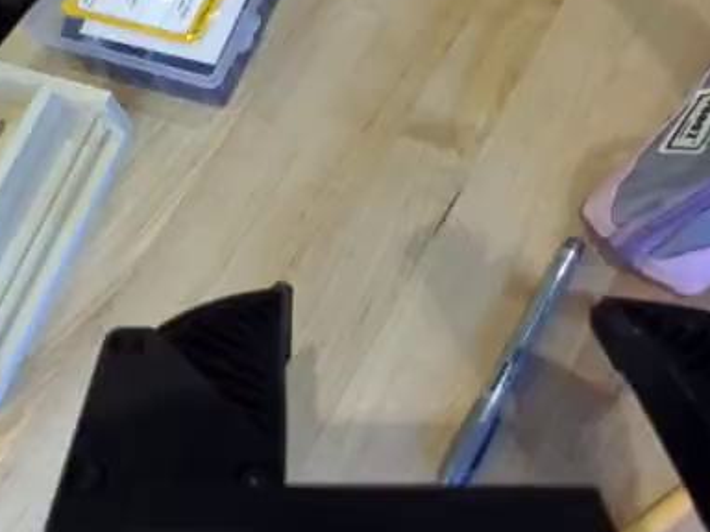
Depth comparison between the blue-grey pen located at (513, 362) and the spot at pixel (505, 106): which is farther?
the spot at pixel (505, 106)

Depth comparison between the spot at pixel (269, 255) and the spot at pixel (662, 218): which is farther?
the spot at pixel (269, 255)

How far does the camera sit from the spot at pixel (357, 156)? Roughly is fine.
about 0.39 metres

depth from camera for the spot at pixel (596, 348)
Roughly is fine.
about 0.35 metres

